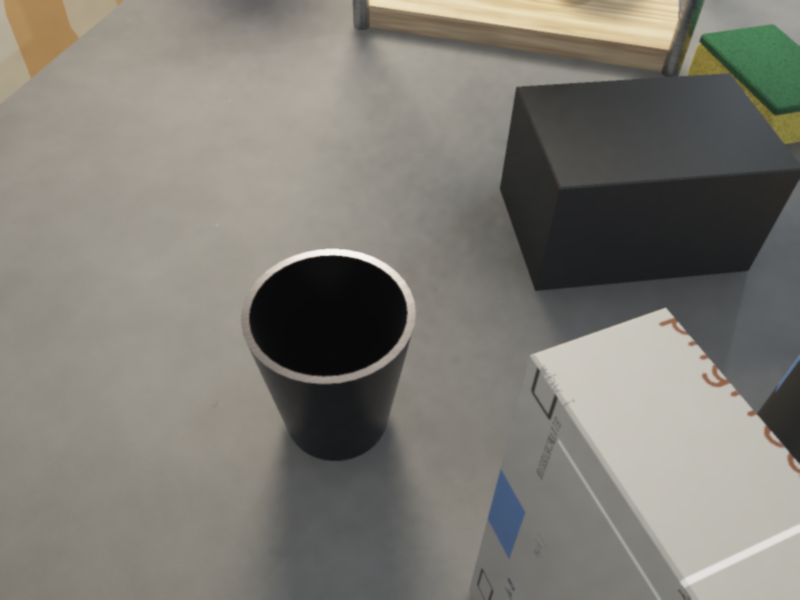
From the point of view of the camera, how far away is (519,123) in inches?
15.44

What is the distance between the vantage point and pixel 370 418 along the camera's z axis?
11.80 inches

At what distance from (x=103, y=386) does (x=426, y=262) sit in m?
0.176

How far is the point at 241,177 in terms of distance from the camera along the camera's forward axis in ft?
1.474

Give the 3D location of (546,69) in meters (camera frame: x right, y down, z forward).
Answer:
(0.106, -0.167, 0.534)

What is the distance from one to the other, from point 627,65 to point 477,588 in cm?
40.7

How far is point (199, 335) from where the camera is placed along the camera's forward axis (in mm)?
370

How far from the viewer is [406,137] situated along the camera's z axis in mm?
479

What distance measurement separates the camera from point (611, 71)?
1.753 ft

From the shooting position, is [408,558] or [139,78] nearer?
[408,558]

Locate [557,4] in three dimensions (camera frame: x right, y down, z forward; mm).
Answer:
(120, -225, 561)

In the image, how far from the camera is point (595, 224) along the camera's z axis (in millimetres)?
360

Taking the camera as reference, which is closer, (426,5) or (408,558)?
(408,558)

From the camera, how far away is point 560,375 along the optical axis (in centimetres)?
16.7

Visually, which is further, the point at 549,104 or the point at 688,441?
the point at 549,104

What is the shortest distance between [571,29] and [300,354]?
13.65 inches

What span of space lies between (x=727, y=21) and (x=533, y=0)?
0.523ft
